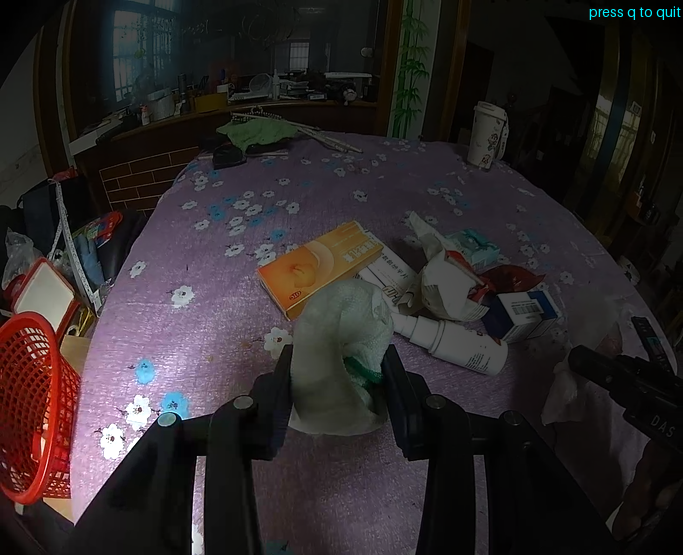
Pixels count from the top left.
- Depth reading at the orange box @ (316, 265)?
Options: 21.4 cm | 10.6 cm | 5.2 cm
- 21.4 cm
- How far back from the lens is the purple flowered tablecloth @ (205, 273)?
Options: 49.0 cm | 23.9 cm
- 23.9 cm
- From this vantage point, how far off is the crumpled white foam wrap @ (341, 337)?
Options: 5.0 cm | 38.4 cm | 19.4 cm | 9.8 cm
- 9.8 cm
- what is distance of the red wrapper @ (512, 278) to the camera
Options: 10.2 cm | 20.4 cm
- 20.4 cm
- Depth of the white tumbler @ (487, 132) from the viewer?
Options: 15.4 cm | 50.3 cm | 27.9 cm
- 50.3 cm
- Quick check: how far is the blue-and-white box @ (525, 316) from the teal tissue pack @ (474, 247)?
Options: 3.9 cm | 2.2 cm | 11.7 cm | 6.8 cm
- 11.7 cm
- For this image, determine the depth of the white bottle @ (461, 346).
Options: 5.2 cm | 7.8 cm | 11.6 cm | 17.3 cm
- 17.3 cm
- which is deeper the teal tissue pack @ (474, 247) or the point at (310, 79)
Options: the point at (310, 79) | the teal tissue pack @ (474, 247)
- the point at (310, 79)
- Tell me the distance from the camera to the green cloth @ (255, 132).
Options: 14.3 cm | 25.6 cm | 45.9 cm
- 45.9 cm
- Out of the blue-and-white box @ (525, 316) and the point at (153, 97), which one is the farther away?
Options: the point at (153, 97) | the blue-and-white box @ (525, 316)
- the point at (153, 97)
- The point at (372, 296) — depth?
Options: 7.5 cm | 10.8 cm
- 10.8 cm
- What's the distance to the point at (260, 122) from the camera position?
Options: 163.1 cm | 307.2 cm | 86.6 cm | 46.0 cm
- 46.0 cm
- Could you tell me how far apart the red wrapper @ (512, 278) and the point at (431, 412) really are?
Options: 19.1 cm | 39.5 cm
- 19.1 cm
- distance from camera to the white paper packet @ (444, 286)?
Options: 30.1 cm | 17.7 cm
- 17.7 cm
